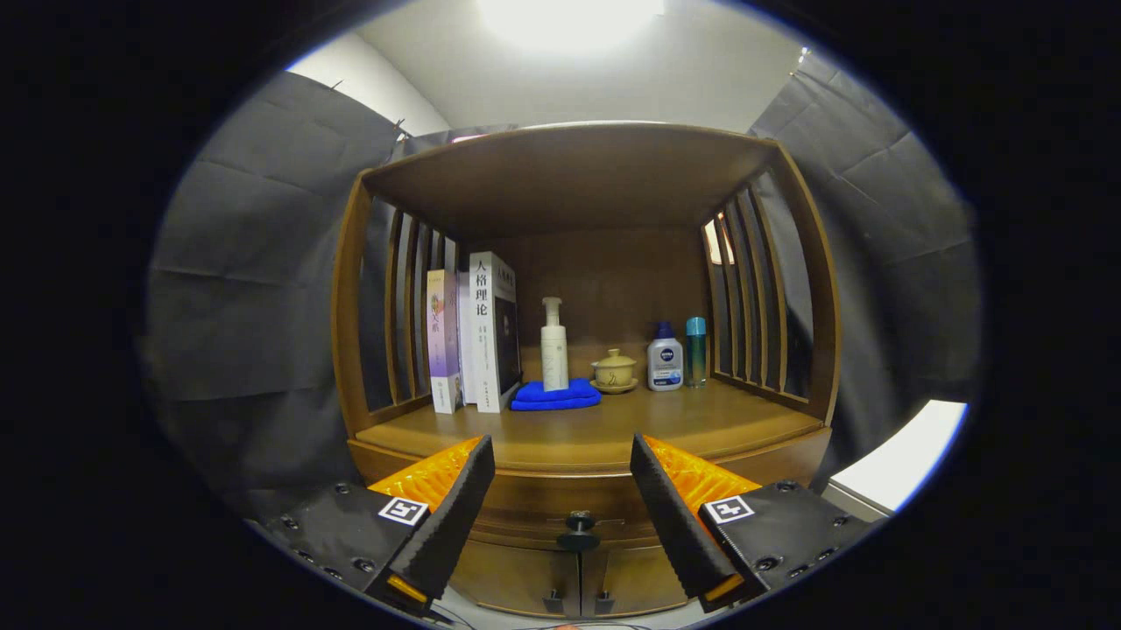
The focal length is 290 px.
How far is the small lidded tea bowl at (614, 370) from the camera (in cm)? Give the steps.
Actual span ≈ 7.4 cm
Edge pixels: (593, 371), (636, 371)
Span in the image = 636 - 593 = 43 px
Depth = focal length * actual span / span in the image = 290 * 7.4 / 43 = 49.9 cm
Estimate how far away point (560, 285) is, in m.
0.583
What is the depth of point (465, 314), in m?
0.424
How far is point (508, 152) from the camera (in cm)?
27.8
